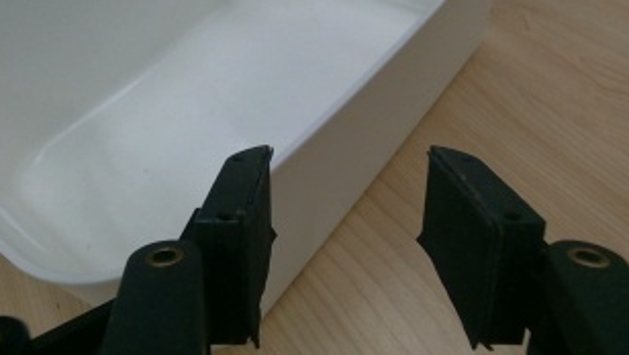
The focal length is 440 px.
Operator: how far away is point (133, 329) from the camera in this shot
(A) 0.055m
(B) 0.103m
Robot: A
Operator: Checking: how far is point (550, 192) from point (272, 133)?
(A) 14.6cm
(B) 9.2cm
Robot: A
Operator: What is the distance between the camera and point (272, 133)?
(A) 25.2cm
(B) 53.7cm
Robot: A
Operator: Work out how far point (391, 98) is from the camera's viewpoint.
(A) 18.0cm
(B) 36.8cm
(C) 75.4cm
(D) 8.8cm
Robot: A
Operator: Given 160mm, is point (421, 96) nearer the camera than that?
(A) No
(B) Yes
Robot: A
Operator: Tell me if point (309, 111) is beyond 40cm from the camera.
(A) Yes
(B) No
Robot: B
